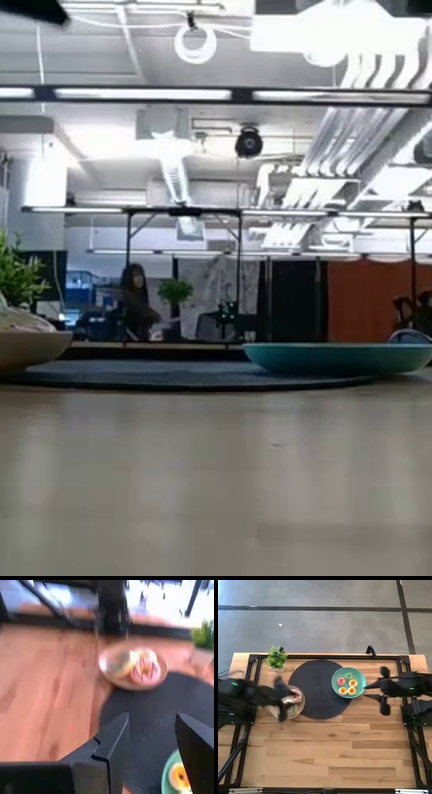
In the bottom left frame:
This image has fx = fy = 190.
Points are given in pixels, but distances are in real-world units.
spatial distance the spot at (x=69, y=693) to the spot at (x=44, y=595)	35.7 centimetres
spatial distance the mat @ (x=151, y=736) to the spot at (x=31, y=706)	28.3 centimetres
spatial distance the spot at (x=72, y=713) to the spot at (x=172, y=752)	24.2 centimetres
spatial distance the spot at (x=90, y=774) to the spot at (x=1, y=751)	42.1 centimetres
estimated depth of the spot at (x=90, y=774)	4.5 centimetres
